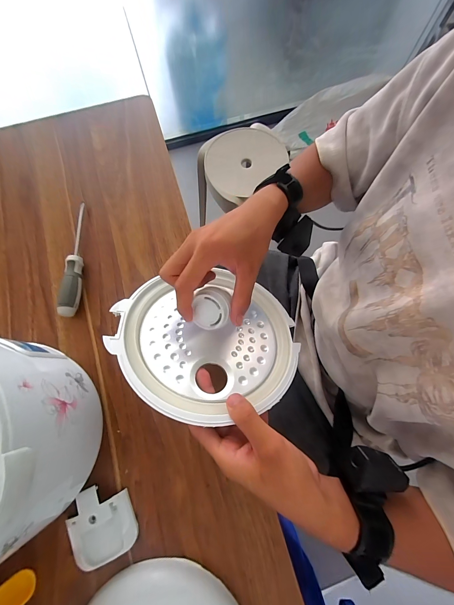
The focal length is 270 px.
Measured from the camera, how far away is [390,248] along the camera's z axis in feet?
0.873

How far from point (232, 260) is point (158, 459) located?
26.5 centimetres

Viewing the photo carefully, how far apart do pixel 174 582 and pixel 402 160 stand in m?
0.486

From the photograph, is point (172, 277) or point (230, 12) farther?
point (230, 12)

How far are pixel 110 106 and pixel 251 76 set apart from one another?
94.2cm

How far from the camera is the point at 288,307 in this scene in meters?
0.493

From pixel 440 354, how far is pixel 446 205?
4.88 inches

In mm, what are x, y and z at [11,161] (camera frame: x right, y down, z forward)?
(-376, -247, 463)

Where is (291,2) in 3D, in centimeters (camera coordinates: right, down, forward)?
(22.4, -103.9, 91.8)

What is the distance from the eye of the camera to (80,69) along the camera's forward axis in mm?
1213

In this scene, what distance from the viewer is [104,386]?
1.173 feet

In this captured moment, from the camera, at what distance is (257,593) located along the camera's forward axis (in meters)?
0.294

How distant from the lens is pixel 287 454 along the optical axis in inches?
8.77

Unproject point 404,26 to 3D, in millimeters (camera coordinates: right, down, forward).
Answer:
(730, -1135, 1090)

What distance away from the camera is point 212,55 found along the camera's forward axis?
1.023 m

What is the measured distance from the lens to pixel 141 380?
0.255 meters

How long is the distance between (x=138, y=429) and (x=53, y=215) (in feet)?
1.174

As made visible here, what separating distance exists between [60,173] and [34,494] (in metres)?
0.456

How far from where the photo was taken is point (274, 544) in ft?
1.024

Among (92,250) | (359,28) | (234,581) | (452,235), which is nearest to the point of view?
(452,235)

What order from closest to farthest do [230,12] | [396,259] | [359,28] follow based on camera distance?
[396,259] < [230,12] < [359,28]

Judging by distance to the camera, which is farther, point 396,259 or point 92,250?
point 92,250

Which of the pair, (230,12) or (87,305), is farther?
(230,12)
